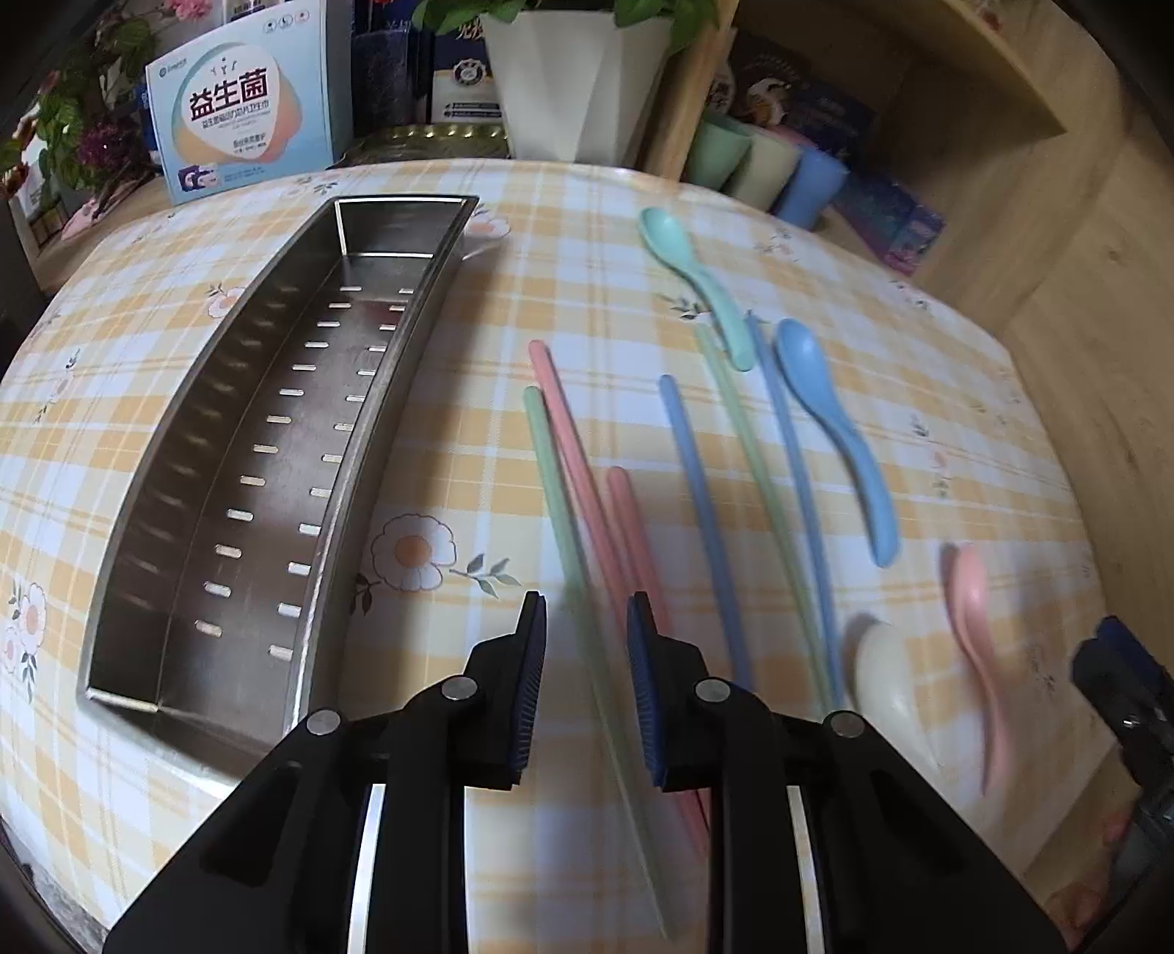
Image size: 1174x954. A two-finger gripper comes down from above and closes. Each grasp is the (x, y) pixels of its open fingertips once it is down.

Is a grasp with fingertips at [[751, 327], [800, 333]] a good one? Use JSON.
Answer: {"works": false, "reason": "slips"}

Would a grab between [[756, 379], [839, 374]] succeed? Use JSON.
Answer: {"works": true}

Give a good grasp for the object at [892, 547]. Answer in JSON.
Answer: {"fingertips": [[808, 433], [851, 416]]}

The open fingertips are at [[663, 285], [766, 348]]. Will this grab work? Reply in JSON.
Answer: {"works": false, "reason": "blocked"}

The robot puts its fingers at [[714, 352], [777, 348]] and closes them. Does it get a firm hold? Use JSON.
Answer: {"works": false, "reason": "off_balance"}

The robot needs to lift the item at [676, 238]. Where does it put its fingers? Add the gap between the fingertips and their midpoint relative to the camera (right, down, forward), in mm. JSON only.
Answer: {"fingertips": [[608, 238], [717, 272]], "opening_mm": 78, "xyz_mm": [54, -158, 274]}

